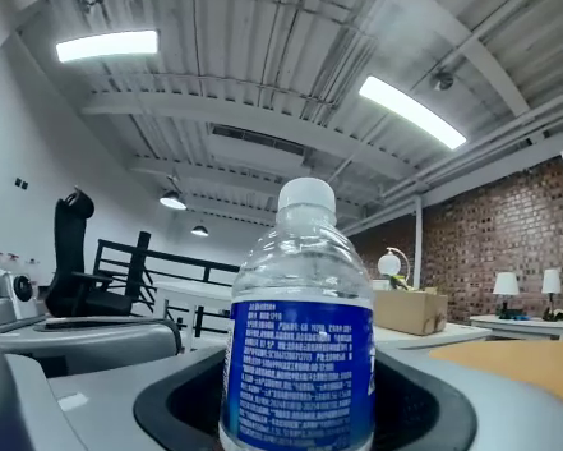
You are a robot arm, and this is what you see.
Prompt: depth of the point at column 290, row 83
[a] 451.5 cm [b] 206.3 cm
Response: b

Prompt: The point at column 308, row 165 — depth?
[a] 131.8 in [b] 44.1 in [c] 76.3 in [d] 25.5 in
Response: a

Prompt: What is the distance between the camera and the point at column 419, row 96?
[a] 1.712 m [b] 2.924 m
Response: a

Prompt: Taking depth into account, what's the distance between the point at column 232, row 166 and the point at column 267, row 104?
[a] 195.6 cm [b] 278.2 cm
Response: a

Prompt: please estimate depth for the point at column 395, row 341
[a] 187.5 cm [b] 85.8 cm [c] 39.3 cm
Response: c

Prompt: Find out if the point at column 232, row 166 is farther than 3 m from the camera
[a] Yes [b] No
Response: a

